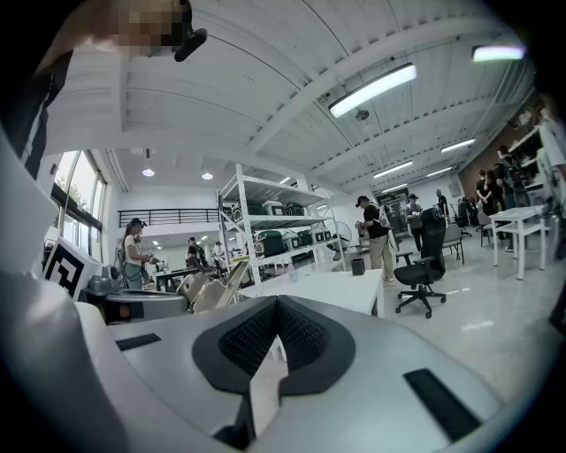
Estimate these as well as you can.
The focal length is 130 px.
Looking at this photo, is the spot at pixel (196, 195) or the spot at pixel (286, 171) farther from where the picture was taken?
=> The spot at pixel (196, 195)
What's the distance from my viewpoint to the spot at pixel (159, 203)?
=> ~15 feet
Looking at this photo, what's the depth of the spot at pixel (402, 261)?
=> ~9 feet
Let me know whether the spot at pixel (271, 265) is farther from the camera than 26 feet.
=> Nope
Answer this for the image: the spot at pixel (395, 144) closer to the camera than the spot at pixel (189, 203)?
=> Yep
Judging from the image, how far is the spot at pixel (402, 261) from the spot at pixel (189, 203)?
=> ~26 feet
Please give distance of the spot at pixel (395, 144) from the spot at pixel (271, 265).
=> ~18 feet
